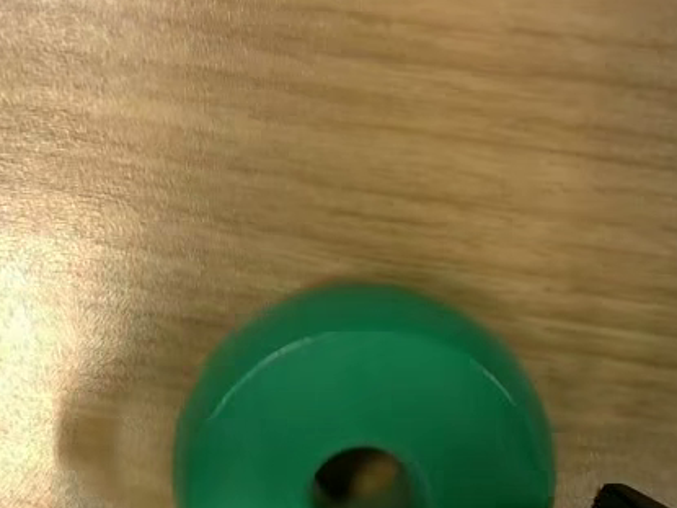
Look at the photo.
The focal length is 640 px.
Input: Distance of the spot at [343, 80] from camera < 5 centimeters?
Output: Nope
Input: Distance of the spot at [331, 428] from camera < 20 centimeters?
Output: Yep
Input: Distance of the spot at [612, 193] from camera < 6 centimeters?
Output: Nope
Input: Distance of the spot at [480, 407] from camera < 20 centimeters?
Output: Yep
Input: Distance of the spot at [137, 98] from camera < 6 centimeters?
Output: Nope
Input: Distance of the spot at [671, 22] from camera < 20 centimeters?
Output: Yep
